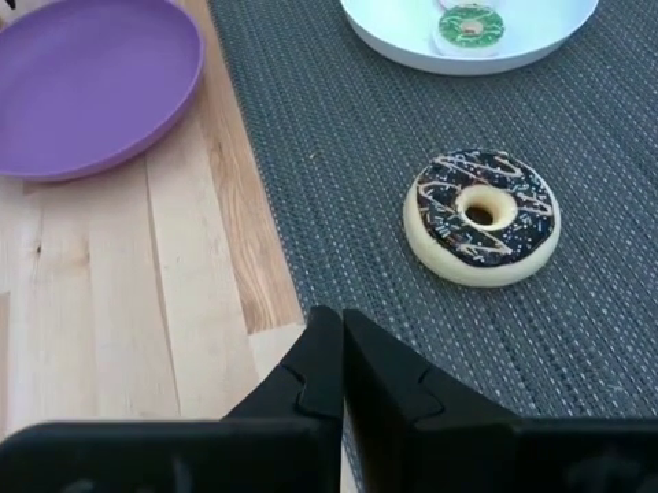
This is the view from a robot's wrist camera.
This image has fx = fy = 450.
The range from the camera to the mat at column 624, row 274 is 25.5cm.
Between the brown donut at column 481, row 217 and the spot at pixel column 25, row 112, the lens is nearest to the brown donut at column 481, row 217.
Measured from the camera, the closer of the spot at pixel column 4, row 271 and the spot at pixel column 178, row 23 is the spot at pixel column 4, row 271.
